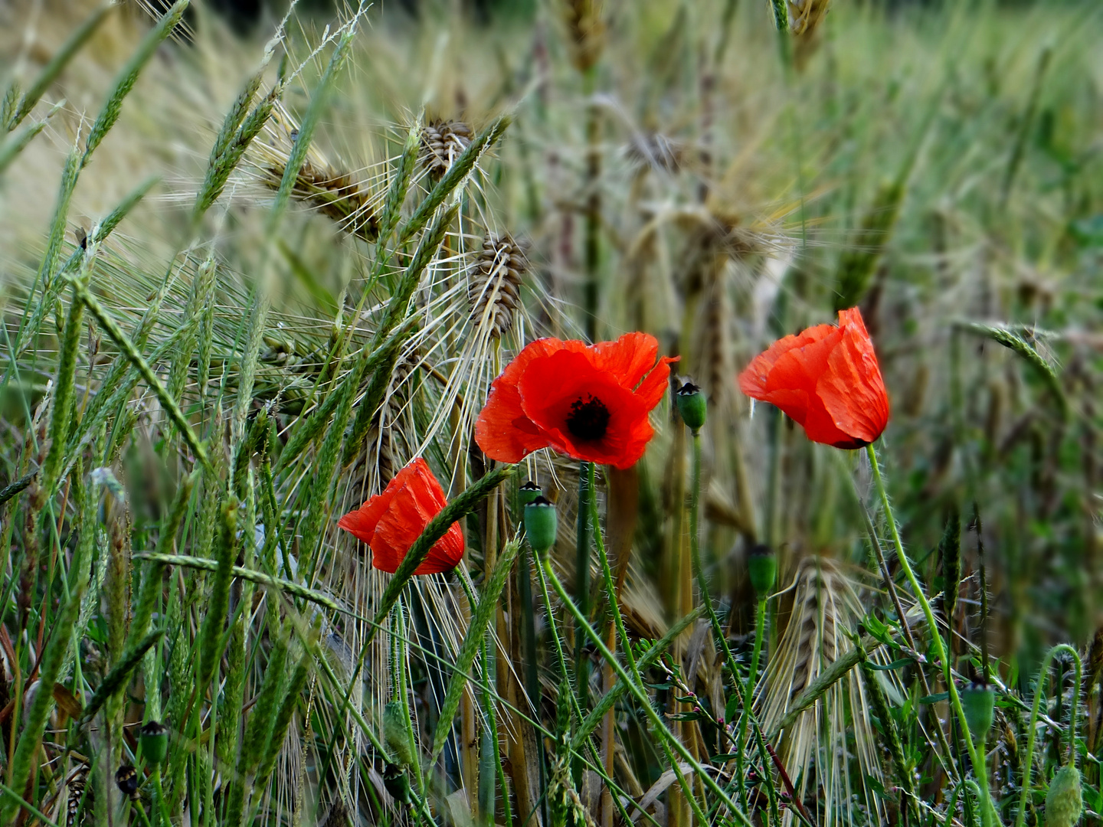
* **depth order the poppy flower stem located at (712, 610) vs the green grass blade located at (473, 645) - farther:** the poppy flower stem
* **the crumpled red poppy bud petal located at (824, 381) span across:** 53 mm
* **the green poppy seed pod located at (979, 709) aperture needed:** 10 mm
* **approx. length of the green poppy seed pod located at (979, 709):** 20 mm
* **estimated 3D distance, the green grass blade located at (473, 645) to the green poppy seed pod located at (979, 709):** 162 mm
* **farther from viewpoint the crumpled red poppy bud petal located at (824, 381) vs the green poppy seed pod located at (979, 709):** the crumpled red poppy bud petal
